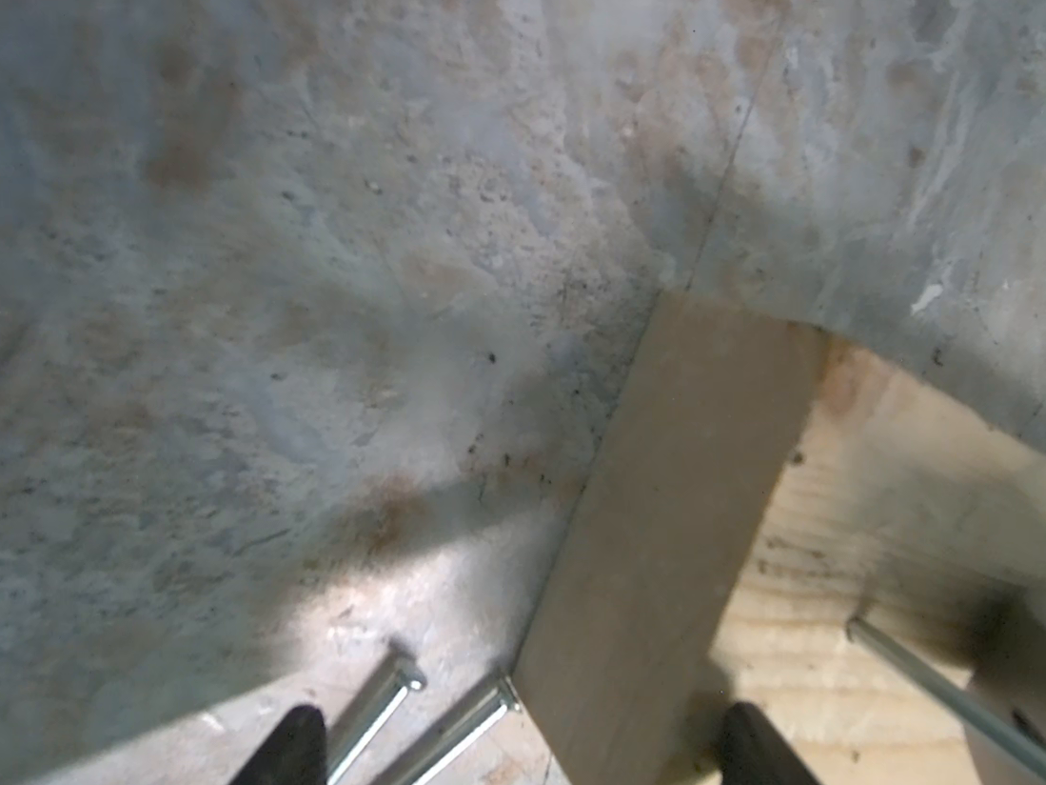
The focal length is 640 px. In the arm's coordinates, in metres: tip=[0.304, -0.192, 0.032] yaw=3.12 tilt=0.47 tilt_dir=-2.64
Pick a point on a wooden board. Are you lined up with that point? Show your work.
Wooden board: pixel (799, 490)
Spot straight below the gripper: (462, 625)
Gap right in the image ≈ 0.038 m
Gap up in the image ≈ 0.033 m
Image right, in the arm's axes = (cos(yaw), sin(yaw)) = (cos(3.12), sin(3.12)) = (-1.000, 0.022)
Image up, in the arm's axes = (-sin(yaw), cos(yaw)) = (-0.022, -1.000)
Move = gap right · image right + gap up · image up = 0.038 · (-1.000, 0.022) + 0.033 · (-0.022, -1.000) = (-0.039, -0.032) m
Target = tip + move = (0.304, -0.192) + (-0.039, -0.032) = (0.265, -0.224) m
Distance to move = √((-0.039)² + (-0.032)²) = 0.050 m
Lined up (within 0.02 m)? 0.050 ≥ 0.02, so no
